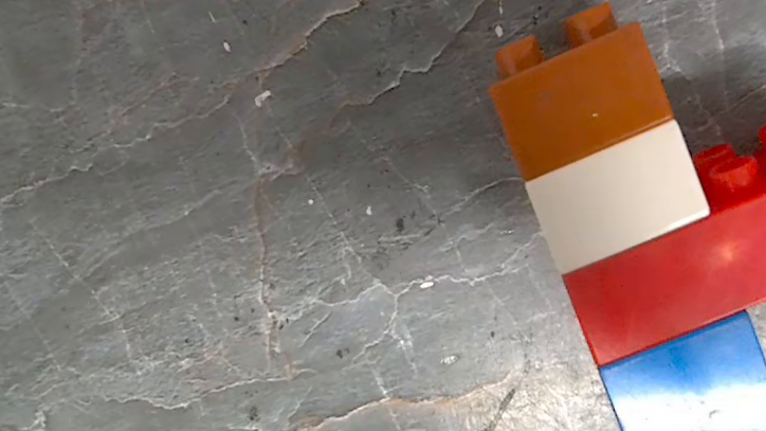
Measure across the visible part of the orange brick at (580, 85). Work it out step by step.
Physical size ≈ 3.1 cm
Opposite edges: (499, 120), (650, 56)
Size in the image = √((650 − 499)² + (120 − 56)²) = 164 px
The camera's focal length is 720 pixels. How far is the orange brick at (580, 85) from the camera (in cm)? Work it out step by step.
Distance = focal length × physical size ÷ size in the image = 720 × 3.1 ÷ 164 = 13.6 cm
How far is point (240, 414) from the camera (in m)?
0.182
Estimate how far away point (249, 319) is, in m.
0.179
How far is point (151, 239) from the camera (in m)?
0.179
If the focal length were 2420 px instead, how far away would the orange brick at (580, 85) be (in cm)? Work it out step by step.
Distance = focal length × physical size ÷ size in the image = 2420 × 3.1 ÷ 164 = 45.7 cm
